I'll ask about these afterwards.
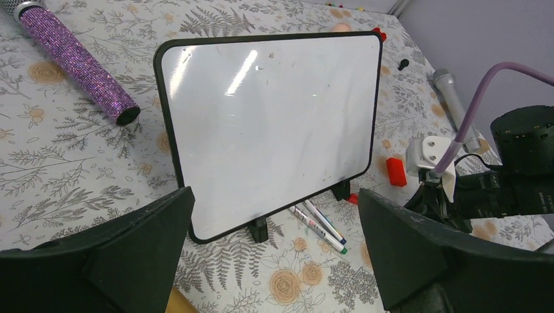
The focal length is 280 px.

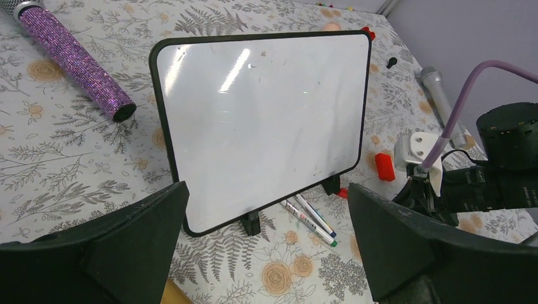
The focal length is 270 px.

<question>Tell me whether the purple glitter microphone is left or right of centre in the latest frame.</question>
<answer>Left</answer>
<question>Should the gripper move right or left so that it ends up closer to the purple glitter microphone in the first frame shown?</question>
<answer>Left</answer>
